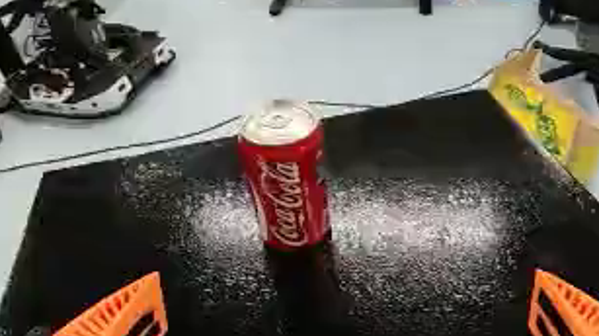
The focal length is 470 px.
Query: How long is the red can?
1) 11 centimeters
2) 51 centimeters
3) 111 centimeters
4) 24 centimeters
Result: 1
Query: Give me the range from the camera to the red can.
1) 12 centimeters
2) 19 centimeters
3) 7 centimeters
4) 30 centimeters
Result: 4
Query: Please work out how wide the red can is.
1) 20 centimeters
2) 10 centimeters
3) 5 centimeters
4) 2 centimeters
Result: 3
